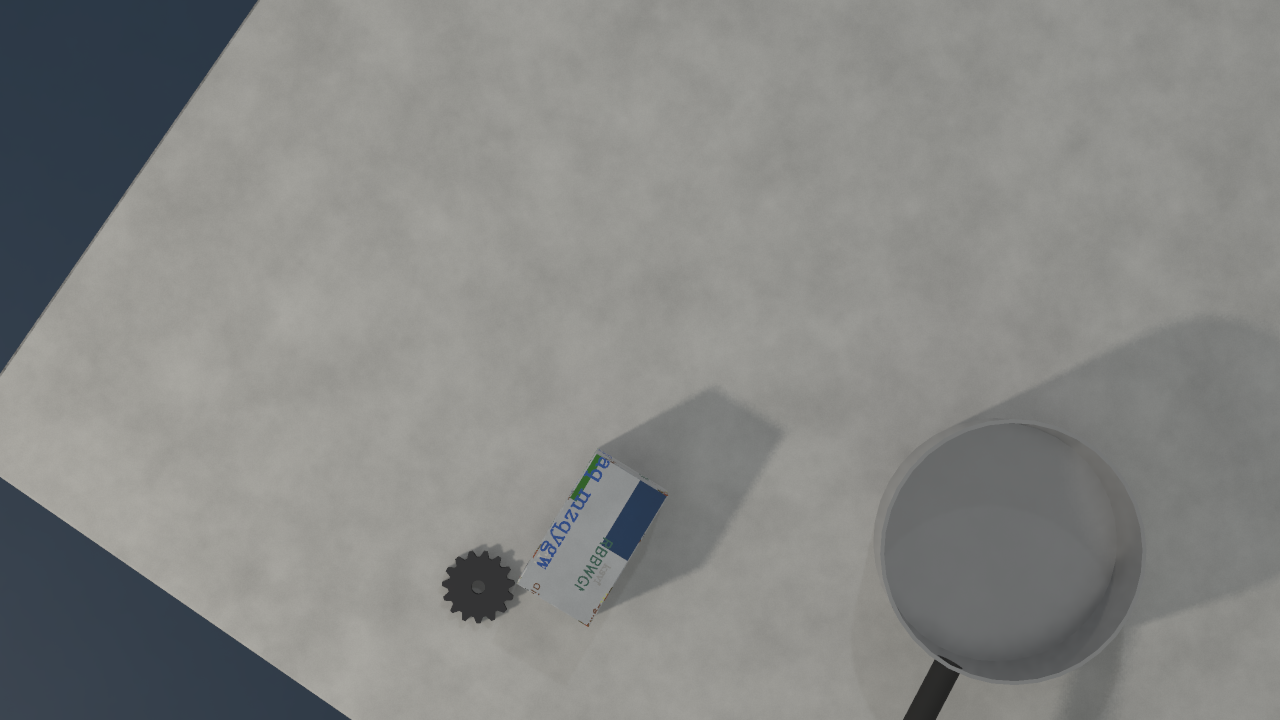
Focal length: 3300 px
Input: What distance separates pixel x=1210, y=293 from the camera?
Output: 259 centimetres.
Input: Of pixel x=229, y=674 and pixel x=1032, y=514, which one is farther from the camera?
Output: Pixel x=229, y=674.
Input: Quick one: depth of the gear at pixel x=471, y=598?
Output: 258 centimetres.
Input: How far is the box at pixel x=593, y=537 from where the picture was taken?
Output: 251 centimetres.
Input: Depth to pixel x=884, y=503, please.
Output: 253 centimetres.
Input: hey which is further back, pixel x=1007, y=553 or pixel x=108, y=71
Output: Pixel x=108, y=71.
Input: Find the distance between pixel x=1143, y=255 and the camera.
Output: 259 centimetres.
